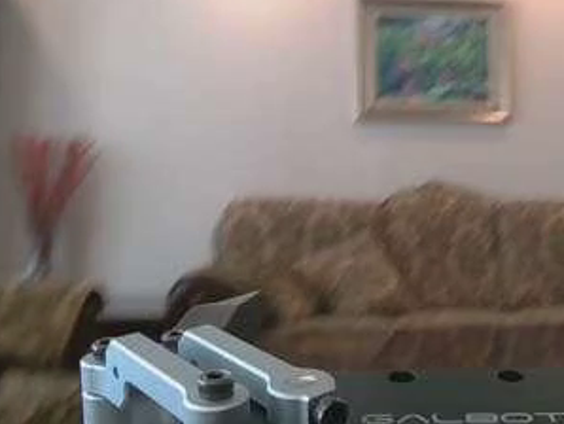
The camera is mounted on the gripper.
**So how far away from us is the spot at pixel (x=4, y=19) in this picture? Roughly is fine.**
~3.61 metres

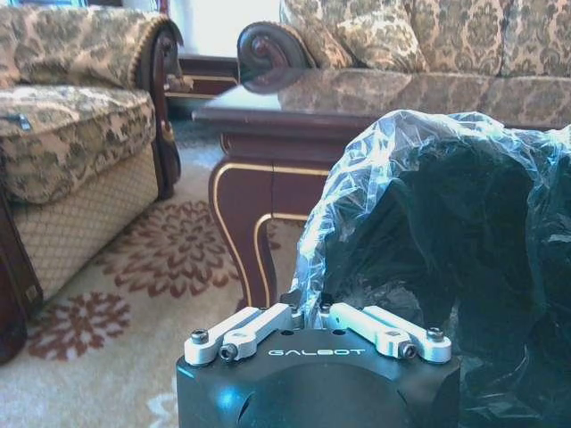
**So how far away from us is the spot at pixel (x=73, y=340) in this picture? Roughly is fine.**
~0.80 metres

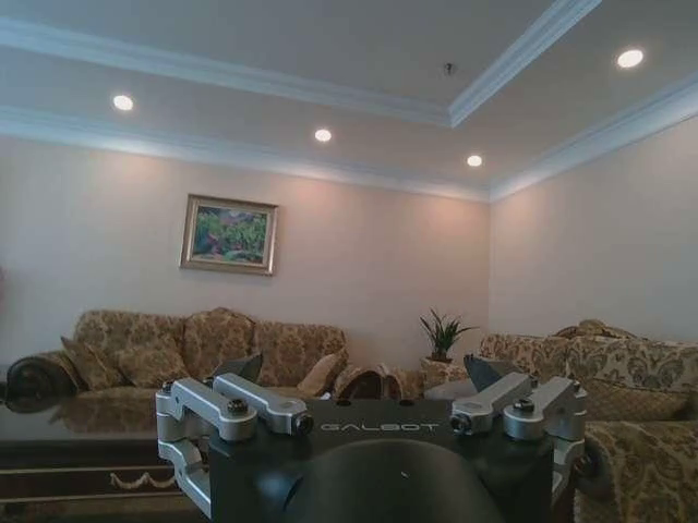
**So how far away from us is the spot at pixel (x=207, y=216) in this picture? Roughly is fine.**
~3.55 metres

